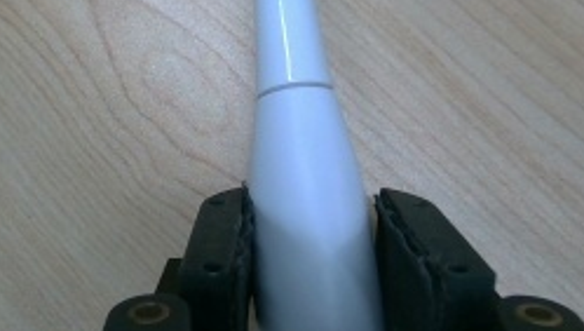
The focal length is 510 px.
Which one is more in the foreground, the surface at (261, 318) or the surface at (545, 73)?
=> surface at (261, 318)
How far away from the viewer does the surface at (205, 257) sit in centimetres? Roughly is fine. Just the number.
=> 7
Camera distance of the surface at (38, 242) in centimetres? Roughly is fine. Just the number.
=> 11
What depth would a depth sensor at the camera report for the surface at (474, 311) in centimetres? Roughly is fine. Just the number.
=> 7
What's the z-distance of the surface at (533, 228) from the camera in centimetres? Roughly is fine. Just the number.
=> 11
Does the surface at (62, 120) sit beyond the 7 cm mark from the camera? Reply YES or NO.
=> YES
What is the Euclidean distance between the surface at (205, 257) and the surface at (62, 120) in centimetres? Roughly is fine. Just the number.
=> 6
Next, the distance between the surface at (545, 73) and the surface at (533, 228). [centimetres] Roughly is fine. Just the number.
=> 4
